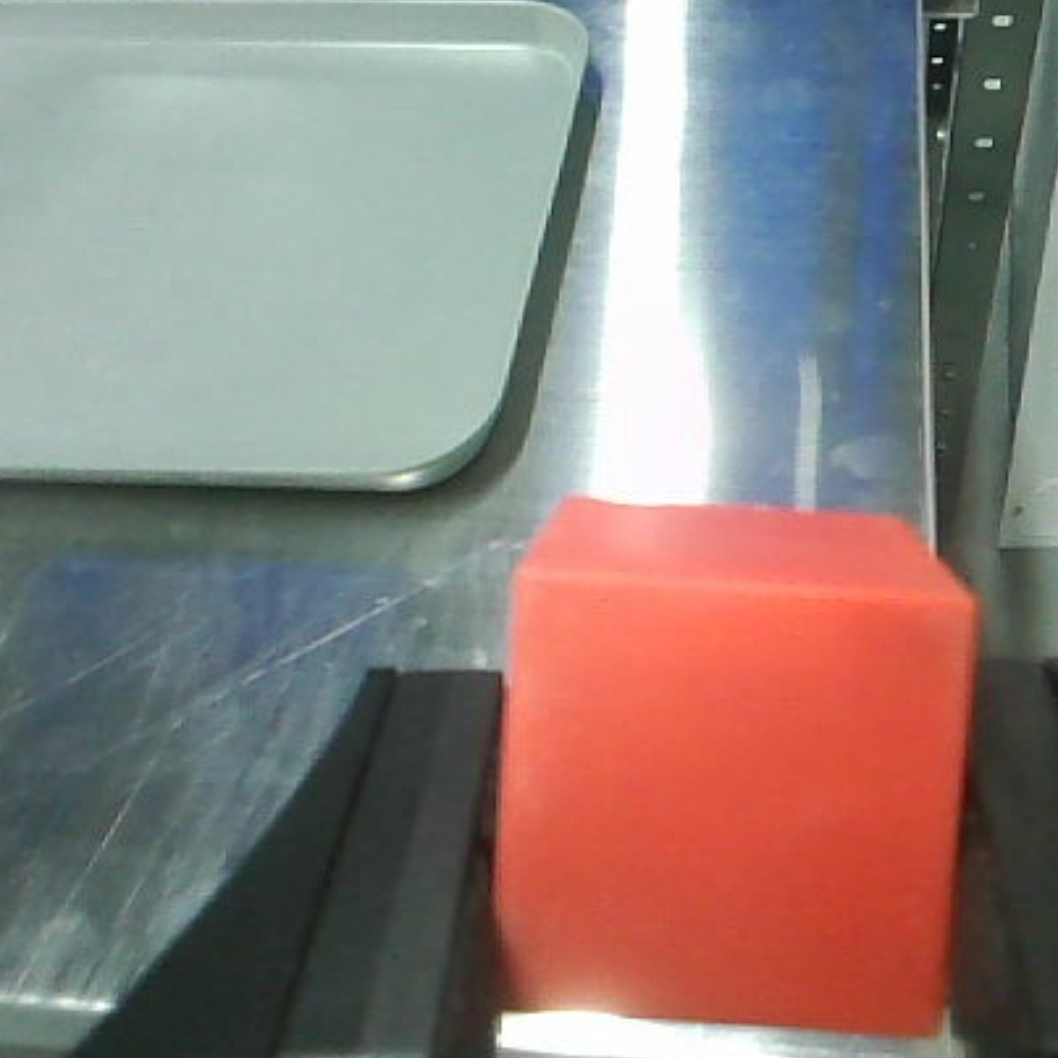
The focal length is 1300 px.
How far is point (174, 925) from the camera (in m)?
0.27
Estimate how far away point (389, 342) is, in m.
0.38
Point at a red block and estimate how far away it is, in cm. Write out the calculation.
Location: (744, 681)
Opposite edges: (717, 1019), (752, 511)
Size in pixels = sqrt((752 - 717)^2 + (1019 - 511)^2) = 509 px
Real size: about 3.8 cm
Distance = focal length * real size / size in pixels = 1300 * 3.8 / 509 = 9.7 cm
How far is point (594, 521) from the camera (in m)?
0.10
